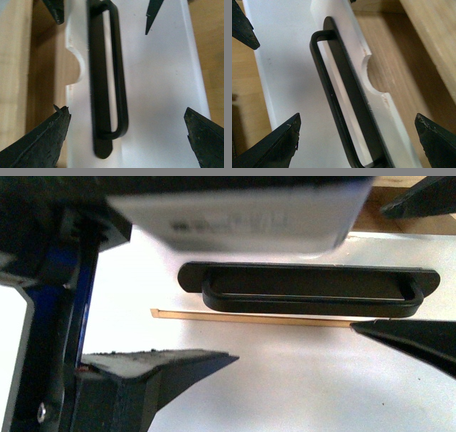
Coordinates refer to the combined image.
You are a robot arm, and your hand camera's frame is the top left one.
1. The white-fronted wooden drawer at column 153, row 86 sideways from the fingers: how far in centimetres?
8 right
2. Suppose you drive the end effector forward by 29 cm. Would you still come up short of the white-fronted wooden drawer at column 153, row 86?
nope
